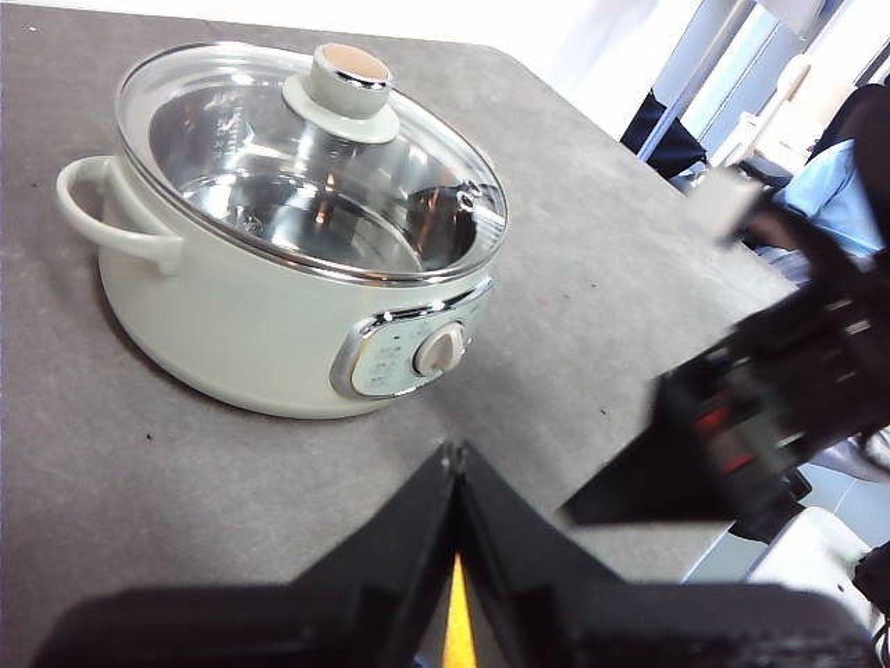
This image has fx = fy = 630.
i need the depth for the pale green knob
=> 346 mm.
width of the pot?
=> 229 mm.
